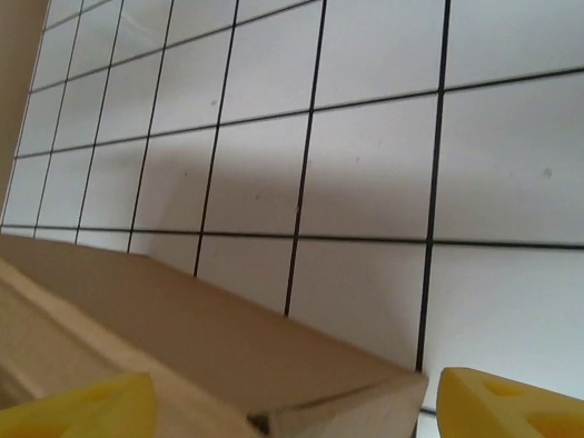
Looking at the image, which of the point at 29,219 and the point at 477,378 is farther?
the point at 29,219

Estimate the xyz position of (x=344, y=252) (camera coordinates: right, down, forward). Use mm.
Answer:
(36, 24, 305)

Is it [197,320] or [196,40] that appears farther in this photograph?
[196,40]

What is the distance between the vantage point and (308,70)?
0.357 meters

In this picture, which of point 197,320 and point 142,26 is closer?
point 197,320

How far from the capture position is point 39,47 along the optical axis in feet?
2.160

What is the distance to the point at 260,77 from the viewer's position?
38.6 cm

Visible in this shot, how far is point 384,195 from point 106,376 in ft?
0.668

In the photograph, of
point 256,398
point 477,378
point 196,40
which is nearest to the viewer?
point 477,378

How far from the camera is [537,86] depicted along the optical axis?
0.258 m

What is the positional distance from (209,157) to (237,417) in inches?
11.76

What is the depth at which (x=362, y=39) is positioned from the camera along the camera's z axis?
1.098 feet

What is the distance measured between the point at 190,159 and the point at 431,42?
0.752 feet

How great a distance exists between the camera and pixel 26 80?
686mm

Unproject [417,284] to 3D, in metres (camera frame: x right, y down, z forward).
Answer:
(0.078, 0.040, 0.272)

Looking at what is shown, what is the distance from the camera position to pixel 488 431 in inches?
2.75

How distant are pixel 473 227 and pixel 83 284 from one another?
0.226 metres

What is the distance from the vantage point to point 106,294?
0.231 meters

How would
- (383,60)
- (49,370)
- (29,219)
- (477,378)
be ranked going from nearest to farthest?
(477,378)
(49,370)
(383,60)
(29,219)

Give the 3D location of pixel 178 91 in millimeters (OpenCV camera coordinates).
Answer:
(-115, -129, 446)

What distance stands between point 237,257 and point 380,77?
17.6 centimetres

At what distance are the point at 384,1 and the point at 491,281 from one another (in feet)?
0.715

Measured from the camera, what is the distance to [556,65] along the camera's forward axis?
25.5 cm
